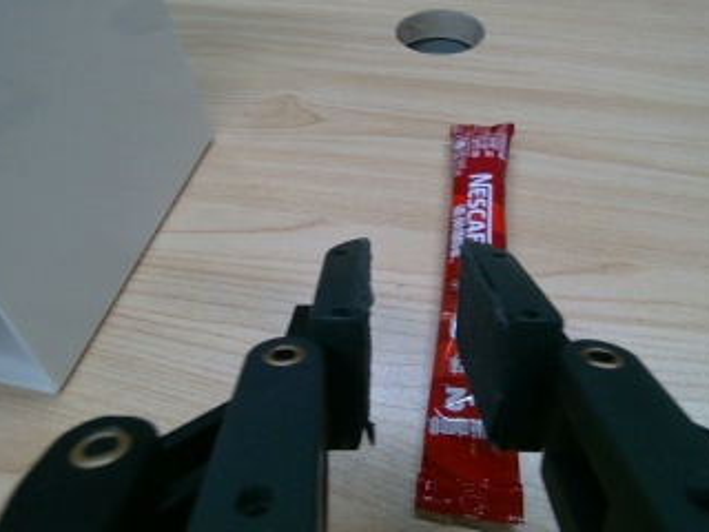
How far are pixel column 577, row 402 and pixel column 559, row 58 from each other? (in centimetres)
23.4cm
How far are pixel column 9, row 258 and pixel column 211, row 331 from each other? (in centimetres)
5.9cm
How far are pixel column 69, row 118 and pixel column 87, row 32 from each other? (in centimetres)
2.6cm
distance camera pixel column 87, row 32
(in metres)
0.144m
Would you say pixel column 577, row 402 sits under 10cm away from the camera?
yes
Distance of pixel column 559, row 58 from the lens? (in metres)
0.246m
